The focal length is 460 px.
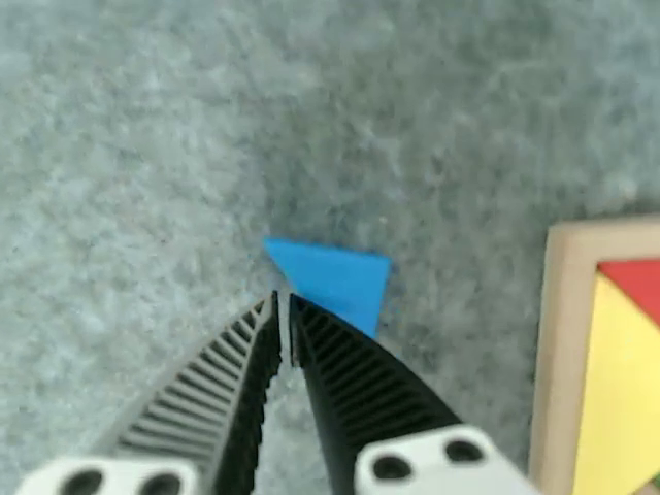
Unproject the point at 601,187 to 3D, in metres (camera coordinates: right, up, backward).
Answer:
(0.074, 0.017, -0.127)

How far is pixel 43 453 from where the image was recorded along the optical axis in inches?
5.59

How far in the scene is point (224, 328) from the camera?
106 millimetres

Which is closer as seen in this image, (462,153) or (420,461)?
(420,461)

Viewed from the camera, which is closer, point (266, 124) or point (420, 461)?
point (420, 461)

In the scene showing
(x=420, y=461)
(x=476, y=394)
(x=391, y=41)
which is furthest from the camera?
(x=476, y=394)

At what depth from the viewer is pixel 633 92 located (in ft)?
0.397

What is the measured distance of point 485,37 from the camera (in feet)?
0.381

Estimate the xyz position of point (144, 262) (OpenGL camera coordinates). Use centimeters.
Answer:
(-5.0, -0.3, -12.7)

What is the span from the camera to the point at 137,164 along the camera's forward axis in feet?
0.395

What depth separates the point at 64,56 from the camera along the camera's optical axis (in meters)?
0.113

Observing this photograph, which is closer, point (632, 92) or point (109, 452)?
point (109, 452)

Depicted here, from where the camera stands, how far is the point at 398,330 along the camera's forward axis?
13.6 cm

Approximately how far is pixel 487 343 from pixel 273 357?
65 mm

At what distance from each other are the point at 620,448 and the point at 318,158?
0.411 feet

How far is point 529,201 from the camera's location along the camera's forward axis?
0.417 feet

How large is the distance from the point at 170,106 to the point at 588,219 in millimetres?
115

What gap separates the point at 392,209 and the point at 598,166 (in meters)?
0.056

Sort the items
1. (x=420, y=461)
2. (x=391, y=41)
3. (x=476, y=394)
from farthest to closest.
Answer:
(x=476, y=394), (x=391, y=41), (x=420, y=461)

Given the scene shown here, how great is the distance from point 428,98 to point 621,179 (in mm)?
58

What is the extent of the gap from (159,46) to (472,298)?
106mm

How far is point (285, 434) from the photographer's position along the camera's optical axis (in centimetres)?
14.3

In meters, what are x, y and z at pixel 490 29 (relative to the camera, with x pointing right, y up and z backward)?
(0.040, 0.055, -0.116)
